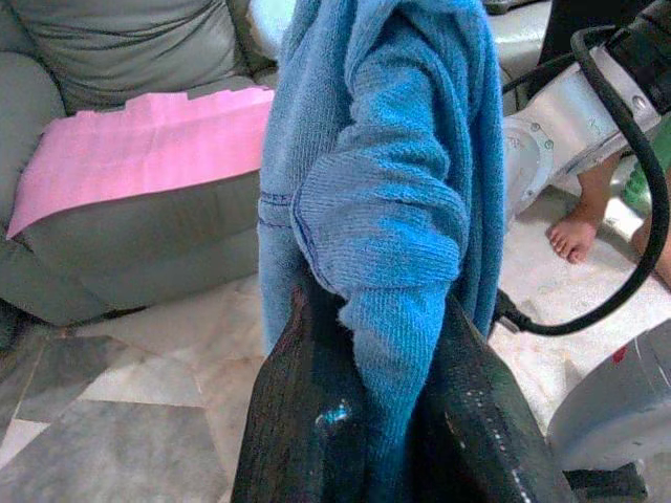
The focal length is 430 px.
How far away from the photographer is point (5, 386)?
3.292ft

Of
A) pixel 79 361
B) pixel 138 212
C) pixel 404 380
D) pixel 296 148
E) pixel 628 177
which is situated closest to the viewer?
pixel 404 380

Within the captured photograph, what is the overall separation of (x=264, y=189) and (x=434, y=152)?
5.4 cm

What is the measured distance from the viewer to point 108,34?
998 millimetres

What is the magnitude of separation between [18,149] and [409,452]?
3.570 ft

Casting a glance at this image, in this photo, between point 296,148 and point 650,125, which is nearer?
point 296,148

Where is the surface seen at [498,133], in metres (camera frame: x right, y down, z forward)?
(0.033, -0.024, 0.086)

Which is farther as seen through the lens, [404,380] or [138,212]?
[138,212]

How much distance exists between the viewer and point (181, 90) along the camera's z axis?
1.102 m

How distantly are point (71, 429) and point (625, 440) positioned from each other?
1.026 m

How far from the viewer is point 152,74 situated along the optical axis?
41.96 inches

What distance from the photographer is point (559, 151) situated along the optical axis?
0.249 meters

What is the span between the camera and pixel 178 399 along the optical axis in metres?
0.944

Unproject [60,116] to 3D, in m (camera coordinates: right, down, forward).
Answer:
(-0.697, -0.338, 1.049)

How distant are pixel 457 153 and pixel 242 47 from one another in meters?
1.231

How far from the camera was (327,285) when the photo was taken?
0.225 feet

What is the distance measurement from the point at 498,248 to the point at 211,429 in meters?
0.941

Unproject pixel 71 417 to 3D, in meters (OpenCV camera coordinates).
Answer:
(-0.596, 0.372, 0.937)

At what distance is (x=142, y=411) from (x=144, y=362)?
0.408 feet

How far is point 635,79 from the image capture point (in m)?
0.224

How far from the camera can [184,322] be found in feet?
3.552

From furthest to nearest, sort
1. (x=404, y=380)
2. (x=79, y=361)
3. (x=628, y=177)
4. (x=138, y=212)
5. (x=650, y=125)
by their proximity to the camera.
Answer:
(x=628, y=177), (x=79, y=361), (x=138, y=212), (x=650, y=125), (x=404, y=380)

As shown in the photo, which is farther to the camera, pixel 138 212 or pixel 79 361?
pixel 79 361
